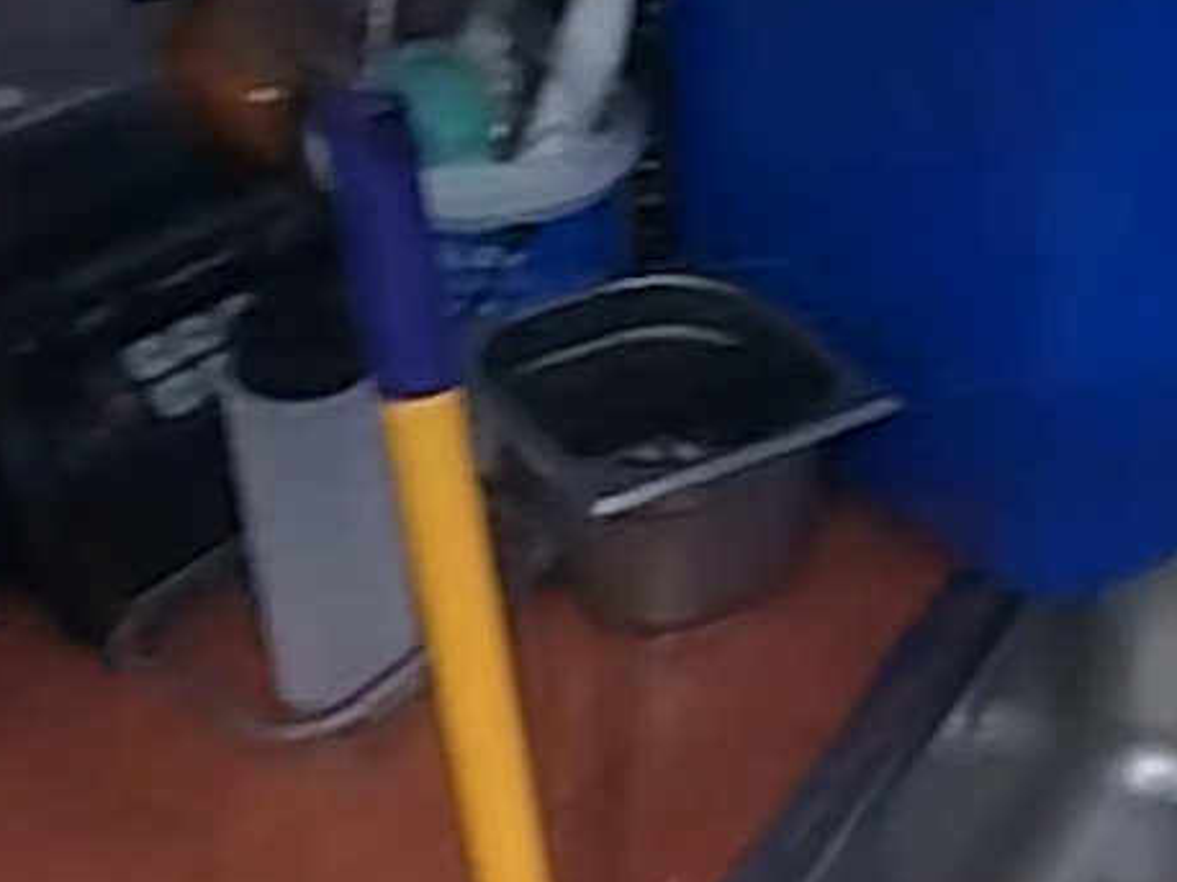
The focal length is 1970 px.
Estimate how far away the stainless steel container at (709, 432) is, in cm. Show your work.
Endpoints: (474, 402), (895, 402)
Physical size ≈ 19.5 cm
Size in the image = 895 - 474 = 421 px
Depth = focal length * physical size / size in the image = 1970 * 19.5 / 421 = 91.2 cm
